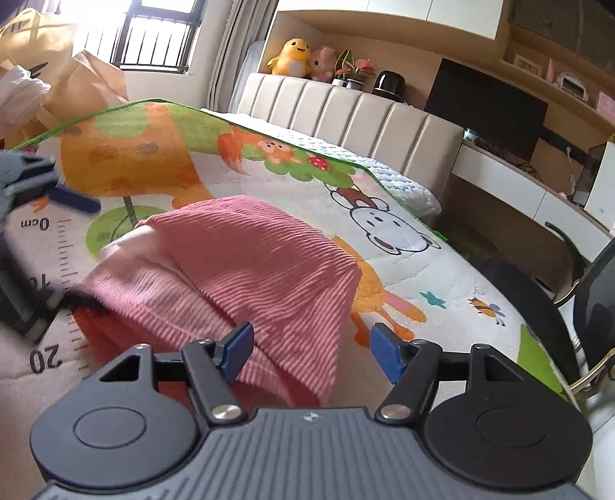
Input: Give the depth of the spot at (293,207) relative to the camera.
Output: 44.9 centimetres, roughly.
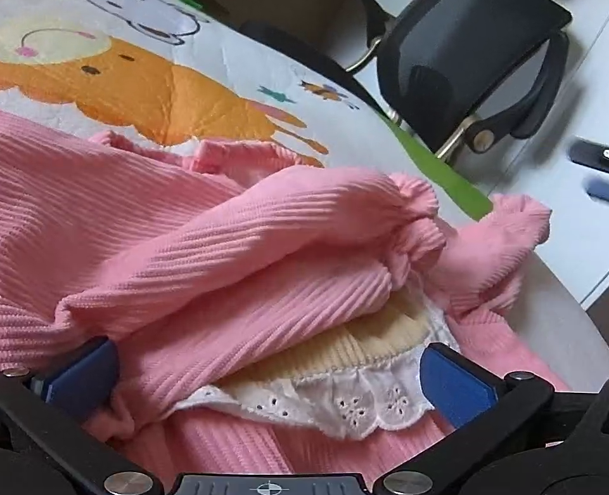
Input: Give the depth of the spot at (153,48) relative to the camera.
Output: 41.3 centimetres, roughly.
